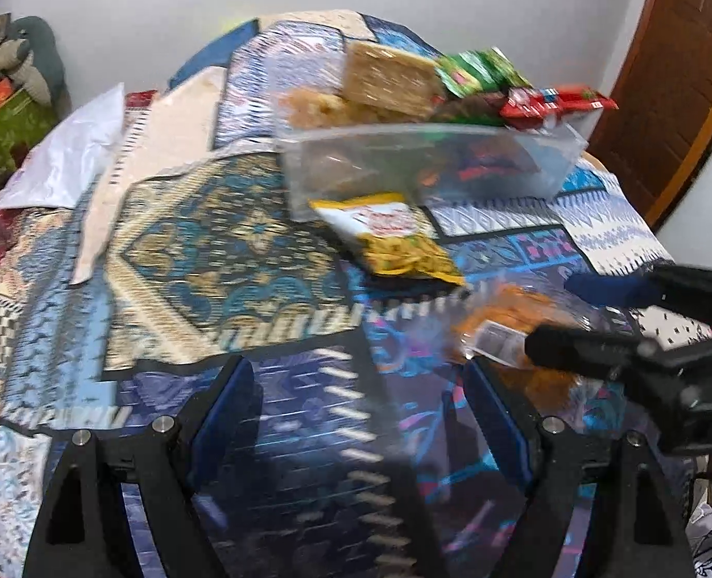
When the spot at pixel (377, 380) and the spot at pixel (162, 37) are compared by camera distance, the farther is the spot at pixel (162, 37).
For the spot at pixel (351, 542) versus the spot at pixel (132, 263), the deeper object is the spot at pixel (132, 263).
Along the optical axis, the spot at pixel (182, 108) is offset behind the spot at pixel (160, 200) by 3 in.
